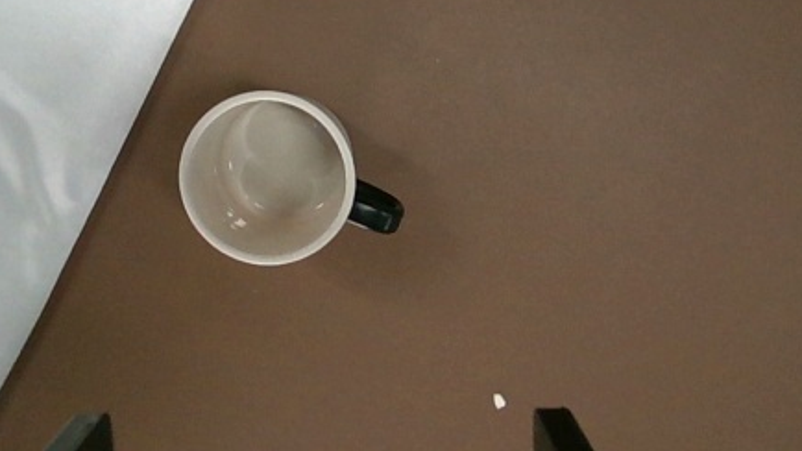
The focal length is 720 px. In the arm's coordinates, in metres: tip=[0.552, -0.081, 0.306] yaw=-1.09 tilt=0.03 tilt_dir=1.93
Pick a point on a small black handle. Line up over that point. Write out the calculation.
Small black handle: at (377, 211)
Where the gripper would land: (361, 217)
Offset right in the picture ~ 0.009 m
Offset up in the picture ~ 0.002 m
Picture right, in the arm's axes = (cos(yaw), sin(yaw)) = (cos(-1.09), sin(-1.09)) = (0.462, -0.887)
Picture up, in the arm's axes = (-sin(yaw), cos(yaw)) = (0.887, 0.462)
Move = offset right * picture right + offset up * picture up = 0.009 * (0.462, -0.887) + 0.002 * (0.887, 0.462) = (0.006, -0.007) m
Goal = tip + move = (0.552, -0.081) + (0.006, -0.007) = (0.558, -0.088) m
Length of the move = sqrt(0.006**2 + (-0.007)**2) = 0.009 m
Lined up before moving (within 0.02 m)? 0.009 < 0.02, so yes
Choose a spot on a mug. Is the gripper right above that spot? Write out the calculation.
Mug: at (270, 189)
Where the gripper would land: (361, 217)
Offset right in the picture ~ -0.062 m
Offset up in the picture ~ 0.006 m
Picture right, in the arm's axes = (cos(yaw), sin(yaw)) = (cos(-1.09), sin(-1.09)) = (0.462, -0.887)
Picture up, in the arm's axes = (-sin(yaw), cos(yaw)) = (0.887, 0.462)
Move = offset right * picture right + offset up * picture up = -0.062 * (0.462, -0.887) + 0.006 * (0.887, 0.462) = (-0.023, 0.058) m
Goal = tip + move = (0.552, -0.081) + (-0.023, 0.058) = (0.529, -0.023) m
Length of the move = sqrt((-0.023)**2 + 0.058**2) = 0.062 m
Lined up (within 0.02 m)? 0.062 >= 0.02, so no
